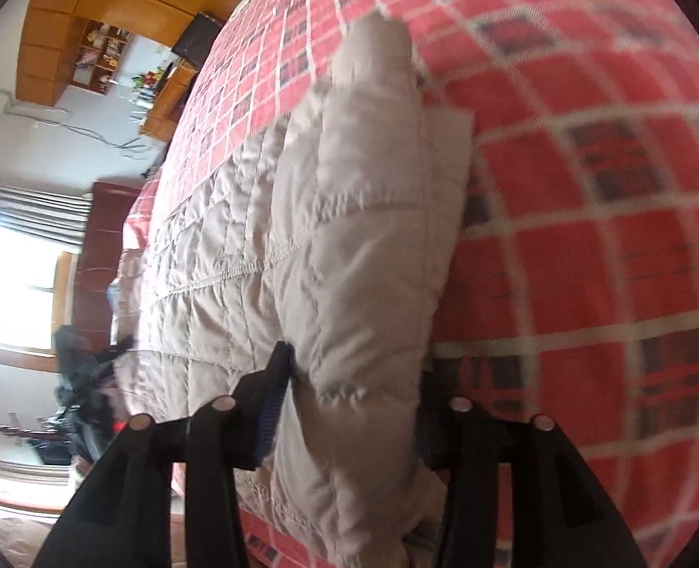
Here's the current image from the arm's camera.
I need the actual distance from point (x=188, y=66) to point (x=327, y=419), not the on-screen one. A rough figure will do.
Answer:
2522 millimeters
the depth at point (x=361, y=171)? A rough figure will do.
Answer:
101 millimeters
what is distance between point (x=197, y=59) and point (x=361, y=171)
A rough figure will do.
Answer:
2221 millimeters
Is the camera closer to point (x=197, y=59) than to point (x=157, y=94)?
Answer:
Yes
